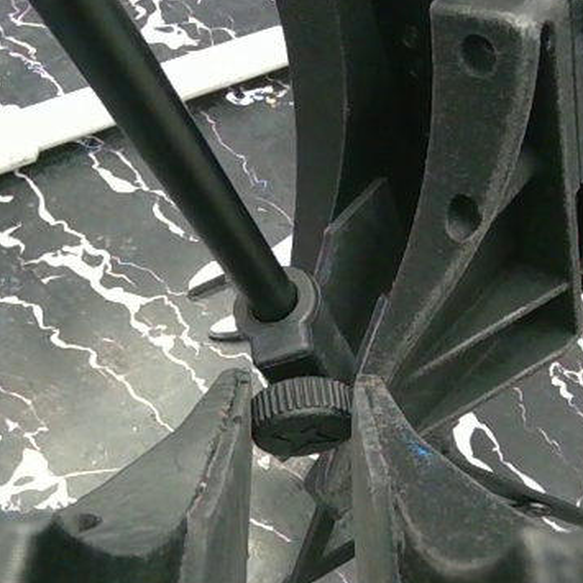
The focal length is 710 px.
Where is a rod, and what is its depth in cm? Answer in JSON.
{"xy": [78, 9], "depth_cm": 9.4}
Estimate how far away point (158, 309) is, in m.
0.376
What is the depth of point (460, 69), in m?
0.135
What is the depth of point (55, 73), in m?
0.454
